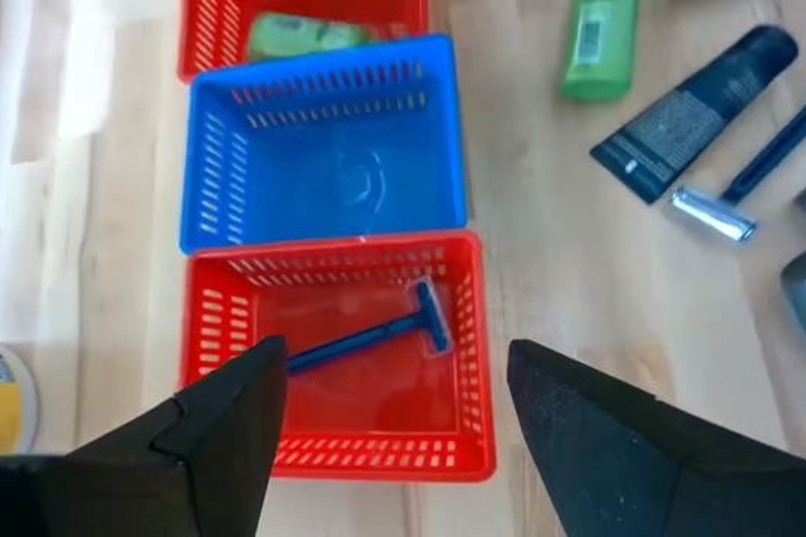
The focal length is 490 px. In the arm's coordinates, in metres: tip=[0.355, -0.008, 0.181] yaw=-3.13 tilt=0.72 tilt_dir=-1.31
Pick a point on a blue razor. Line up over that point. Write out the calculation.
Blue razor: pixel (373, 342)
Spot straight below the gripper: (441, 408)
Offset right in the image ≈ -0.035 m
Offset up in the image ≈ 0.035 m
Image right, in the arm's axes = (cos(yaw), sin(yaw)) = (cos(-3.13), sin(-3.13)) = (-1.000, -0.012)
Image up, in the arm's axes = (-sin(yaw), cos(yaw)) = (0.012, -1.000)
Move = offset right × image right + offset up × image up = -0.035 × (-1.000, -0.012) + 0.035 × (0.012, -1.000) = (0.035, -0.035) m
Goal = tip + move = (0.355, -0.008) + (0.035, -0.035) = (0.390, -0.043) m
Length of the move = √(0.035² + (-0.035)²) = 0.049 m
Lined up already (within 0.02 m)? 0.049 ≥ 0.02, so no
